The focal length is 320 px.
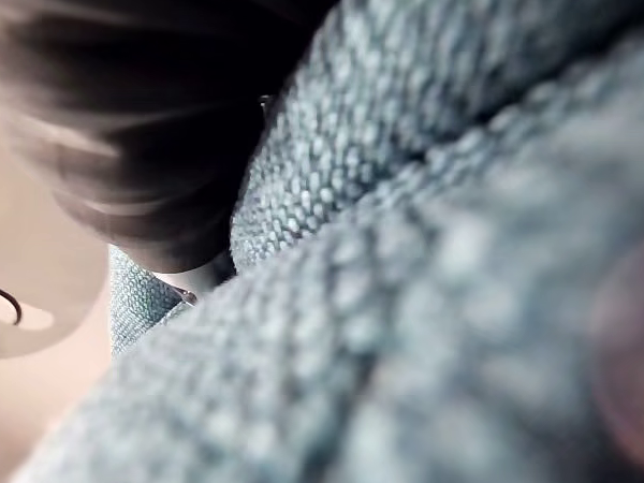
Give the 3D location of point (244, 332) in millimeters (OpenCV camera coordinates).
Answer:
(-15, 17, 59)

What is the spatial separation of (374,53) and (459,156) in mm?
25

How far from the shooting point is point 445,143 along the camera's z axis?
6.5cm

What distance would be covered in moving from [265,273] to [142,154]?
3.4 cm

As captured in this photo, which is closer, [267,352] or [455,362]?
[455,362]

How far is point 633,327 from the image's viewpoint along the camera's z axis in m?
0.03

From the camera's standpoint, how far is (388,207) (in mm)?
67

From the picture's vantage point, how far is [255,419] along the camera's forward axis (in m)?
0.06

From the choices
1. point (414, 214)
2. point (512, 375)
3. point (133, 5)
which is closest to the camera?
point (512, 375)

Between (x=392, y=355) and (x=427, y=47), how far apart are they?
5.0 cm

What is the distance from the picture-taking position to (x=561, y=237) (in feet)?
0.09

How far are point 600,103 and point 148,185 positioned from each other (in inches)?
2.80

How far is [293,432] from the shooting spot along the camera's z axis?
0.06m

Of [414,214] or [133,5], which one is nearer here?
[133,5]

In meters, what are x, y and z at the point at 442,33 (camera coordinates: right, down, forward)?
(0.016, -0.028, 0.045)

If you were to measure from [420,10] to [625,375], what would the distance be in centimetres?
5.4

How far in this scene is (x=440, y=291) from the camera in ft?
0.10

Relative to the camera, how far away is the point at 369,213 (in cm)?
6.5

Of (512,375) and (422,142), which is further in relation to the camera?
(422,142)

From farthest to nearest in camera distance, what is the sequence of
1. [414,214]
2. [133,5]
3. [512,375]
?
[414,214] > [133,5] > [512,375]

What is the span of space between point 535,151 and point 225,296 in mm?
55

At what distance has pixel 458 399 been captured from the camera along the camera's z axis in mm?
22

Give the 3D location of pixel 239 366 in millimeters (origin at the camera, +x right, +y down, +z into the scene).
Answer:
(-16, 25, 62)
